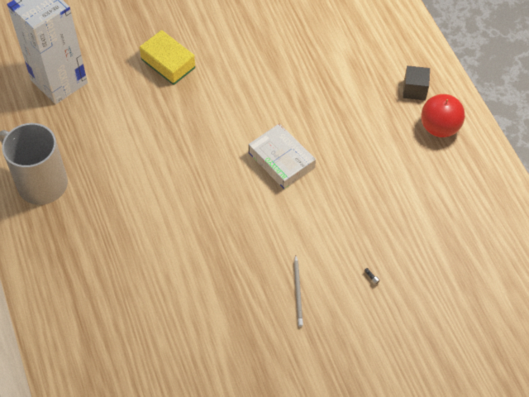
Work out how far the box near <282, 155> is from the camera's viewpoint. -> 163 cm
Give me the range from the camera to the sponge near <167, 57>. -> 172 cm
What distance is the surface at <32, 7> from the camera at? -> 157 cm
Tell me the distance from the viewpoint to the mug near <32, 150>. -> 161 cm
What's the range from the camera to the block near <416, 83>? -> 169 cm
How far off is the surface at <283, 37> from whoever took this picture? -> 180 cm
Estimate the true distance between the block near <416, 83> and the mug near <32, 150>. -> 66 cm
